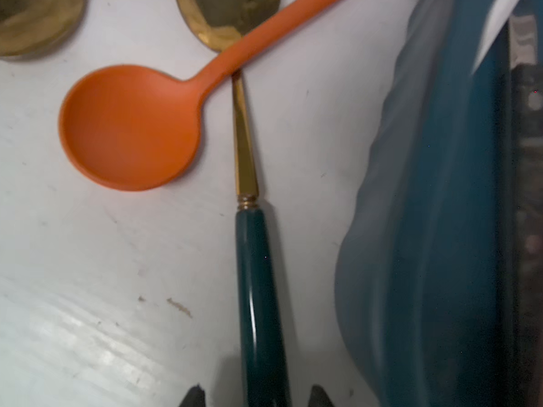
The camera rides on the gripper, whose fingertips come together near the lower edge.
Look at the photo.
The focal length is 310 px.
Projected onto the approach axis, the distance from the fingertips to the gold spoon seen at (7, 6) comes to 0.069 meters.
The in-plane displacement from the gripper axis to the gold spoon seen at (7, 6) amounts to 0.088 meters to the left and 0.106 meters up.
